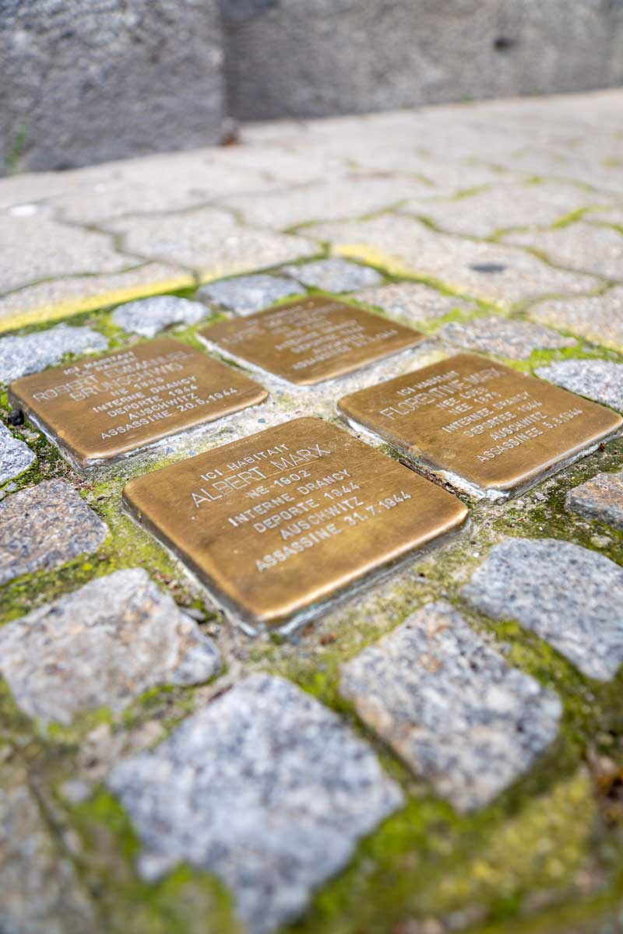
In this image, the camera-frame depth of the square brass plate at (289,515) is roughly 12.9 inches.
